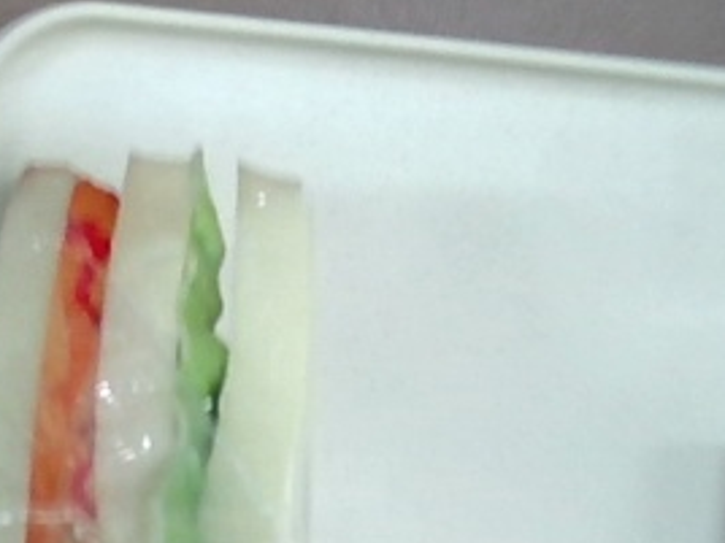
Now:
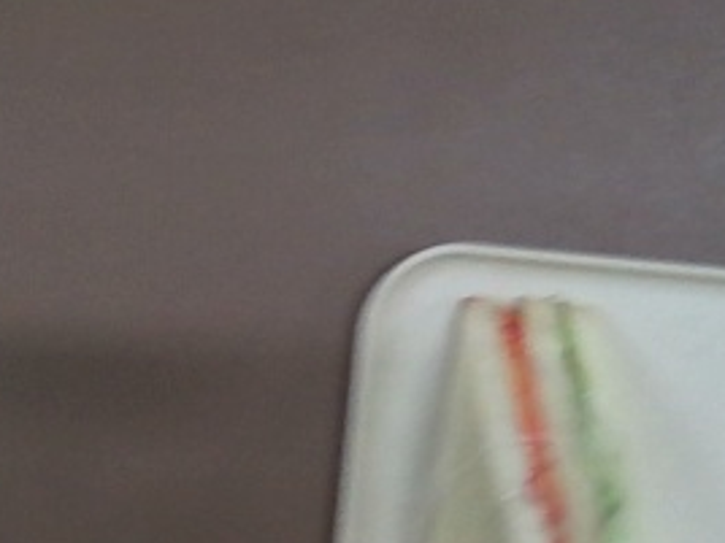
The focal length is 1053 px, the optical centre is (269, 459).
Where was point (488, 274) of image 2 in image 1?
[141, 56]
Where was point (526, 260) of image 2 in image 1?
[199, 31]
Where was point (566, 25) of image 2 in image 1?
out of view
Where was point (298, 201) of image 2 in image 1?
out of view
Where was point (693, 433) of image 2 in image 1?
[442, 282]
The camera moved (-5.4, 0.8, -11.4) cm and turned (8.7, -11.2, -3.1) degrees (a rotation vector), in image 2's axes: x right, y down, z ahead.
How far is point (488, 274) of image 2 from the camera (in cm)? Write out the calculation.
Match in image 1: (141, 56)
Lens distortion: small
Corrected for the turn = (141, 56) rotated by (-8.7, 11.2, 3.1) degrees = (366, 231)
Disparity in x = 366 − 488 = -122 px
Pixels from centre = 366 − 269 = 97 px
Depth = (focal length × move right − pixels from centre × move ahead) / disparity = (1053 × (-5.4) − 97 × (-11.4)) / (-122) = (-5686.2 − (-1105.8)) / (-122) = -4580.4 / (-122) = 37.5 cm
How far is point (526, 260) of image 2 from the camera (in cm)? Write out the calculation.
Match in image 1: (199, 31)
Lens distortion: small
Corrected for the turn = (199, 31) rotated by (-8.7, 11.2, 3.1) degrees = (423, 208)
Disparity in x = 423 − 526 = -103 px
Pixels from centre = 423 − 269 = 154 px
Depth = (focal length × move right − pixels from centre × move ahead) / disparity = (1053 × (-5.4) − 154 × (-11.4)) / (-103) = (-5686.2 − (-1755.6)) / (-103) = -3930.6 / (-103) = 38.2 cm
